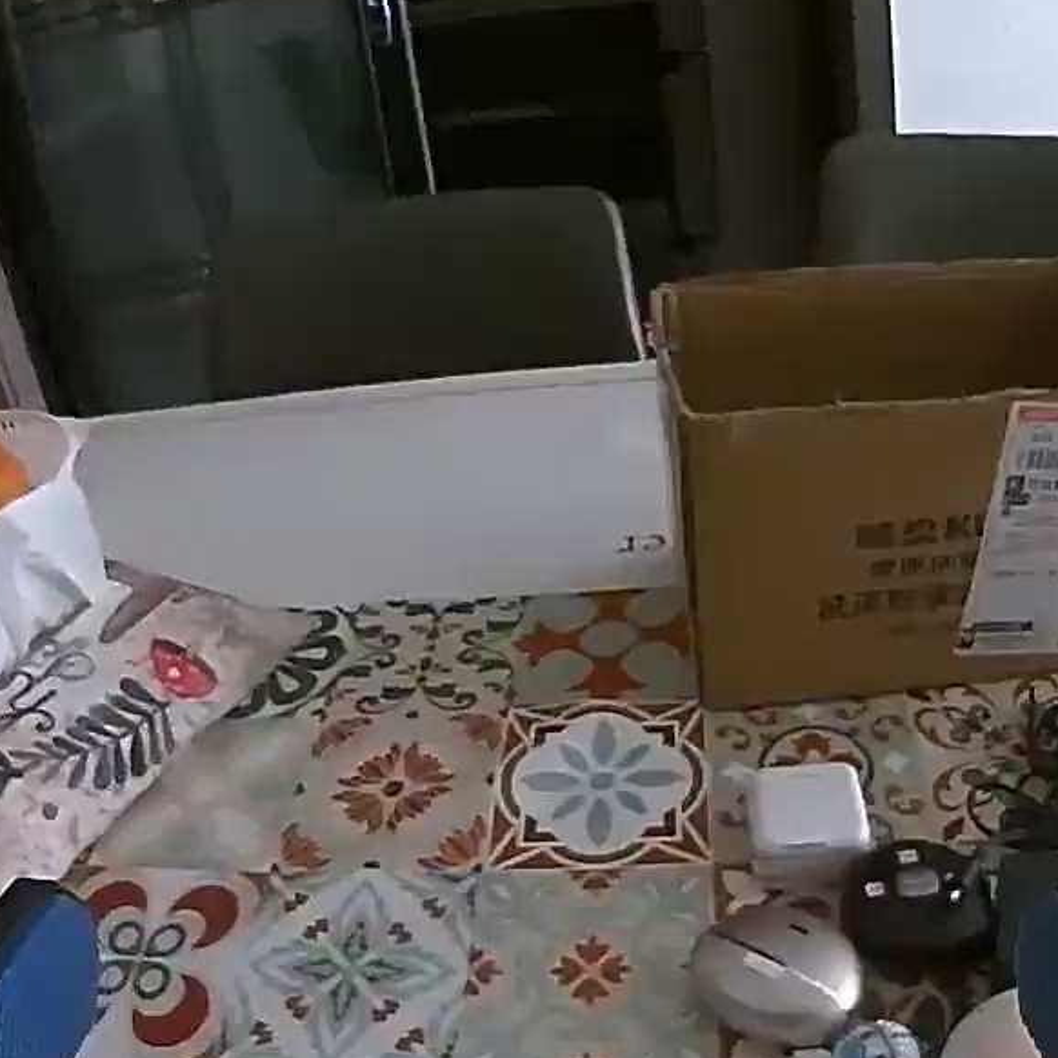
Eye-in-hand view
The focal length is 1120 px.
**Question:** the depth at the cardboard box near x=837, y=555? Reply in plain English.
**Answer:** Roughly 0.455 m.

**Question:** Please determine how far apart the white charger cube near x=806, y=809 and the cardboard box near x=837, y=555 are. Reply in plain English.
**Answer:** Approximately 0.107 m.

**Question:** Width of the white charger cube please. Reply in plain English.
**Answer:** Close to 0.046 m.

